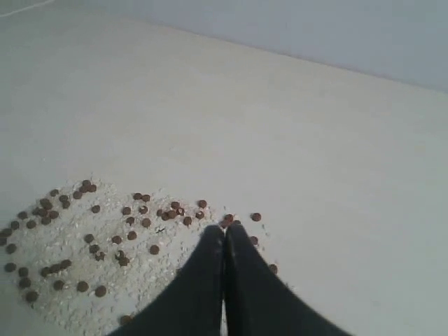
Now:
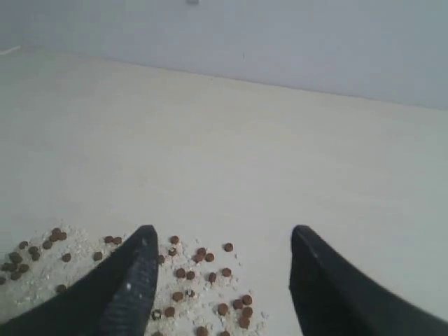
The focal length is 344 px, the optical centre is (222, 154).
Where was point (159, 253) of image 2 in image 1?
[187, 215]
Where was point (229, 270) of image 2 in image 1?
[256, 239]
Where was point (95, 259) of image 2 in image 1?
[124, 213]
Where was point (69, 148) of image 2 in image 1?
[101, 105]
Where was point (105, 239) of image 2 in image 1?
[134, 195]
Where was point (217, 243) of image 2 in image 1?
[245, 212]
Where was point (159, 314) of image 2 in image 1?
hidden
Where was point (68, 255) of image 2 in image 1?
[98, 206]
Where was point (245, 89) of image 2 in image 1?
[281, 62]
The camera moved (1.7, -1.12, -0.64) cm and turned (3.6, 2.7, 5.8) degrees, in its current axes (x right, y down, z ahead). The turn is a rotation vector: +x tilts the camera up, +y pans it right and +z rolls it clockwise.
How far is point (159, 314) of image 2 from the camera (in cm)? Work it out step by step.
Match in image 1: hidden, so can't triangulate
Depth ~ 27.0 cm
